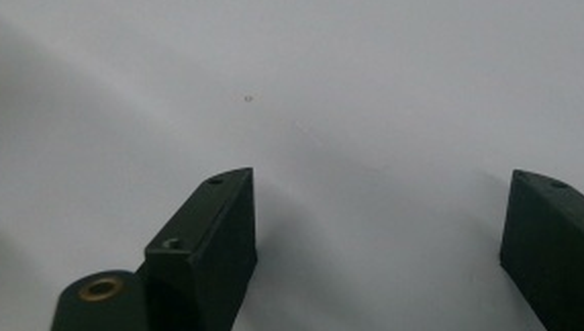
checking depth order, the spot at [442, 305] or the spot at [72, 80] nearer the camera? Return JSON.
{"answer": "spot at [442, 305]"}
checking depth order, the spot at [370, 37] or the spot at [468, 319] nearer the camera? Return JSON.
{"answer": "spot at [468, 319]"}
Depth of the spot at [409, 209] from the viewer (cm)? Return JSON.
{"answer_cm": 10.8}
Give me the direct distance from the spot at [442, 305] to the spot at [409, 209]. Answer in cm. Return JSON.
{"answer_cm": 2.4}
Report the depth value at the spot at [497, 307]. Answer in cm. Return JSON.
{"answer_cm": 9.4}
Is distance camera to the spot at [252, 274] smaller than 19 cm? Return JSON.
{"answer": true}
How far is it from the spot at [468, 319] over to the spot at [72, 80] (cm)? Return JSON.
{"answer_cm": 12.9}
